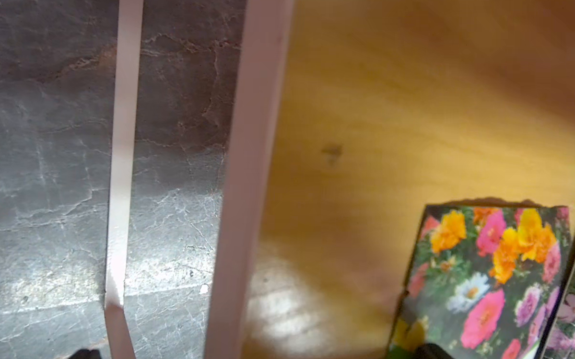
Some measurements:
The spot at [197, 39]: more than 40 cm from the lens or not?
no
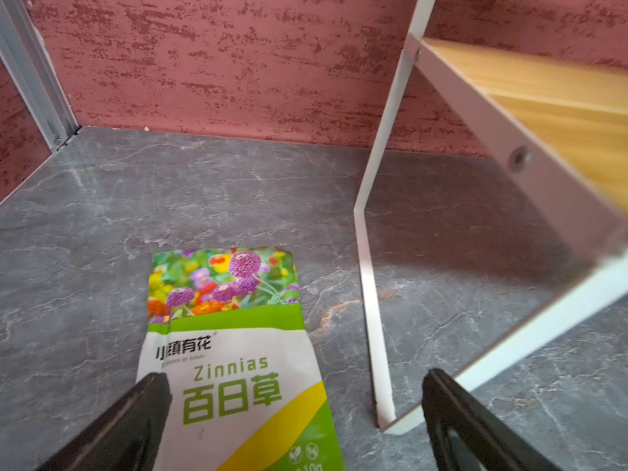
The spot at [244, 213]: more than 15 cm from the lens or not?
yes
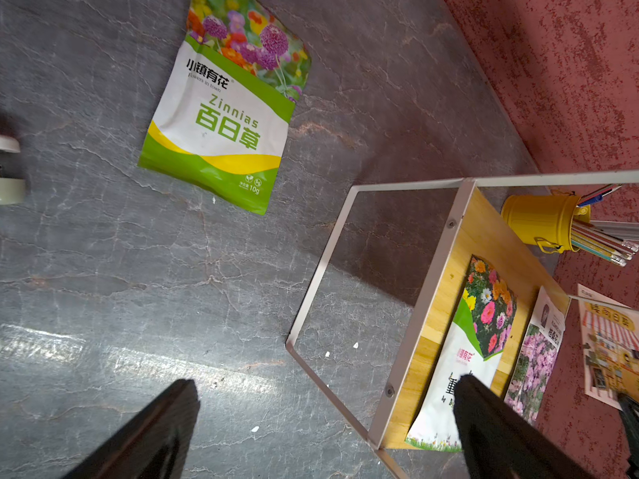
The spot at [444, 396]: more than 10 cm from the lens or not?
yes
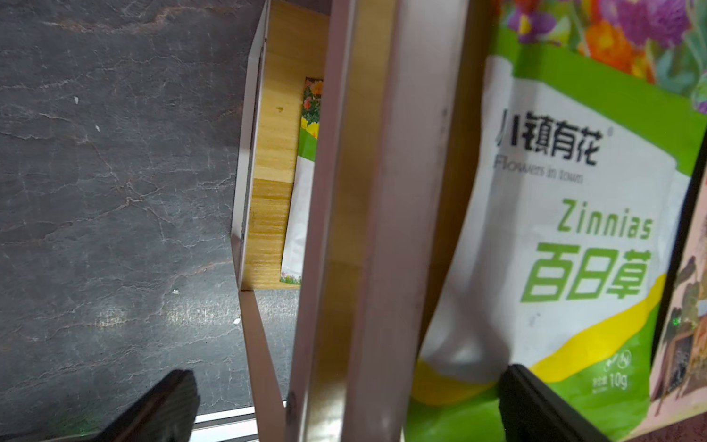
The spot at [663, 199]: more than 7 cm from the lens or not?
yes
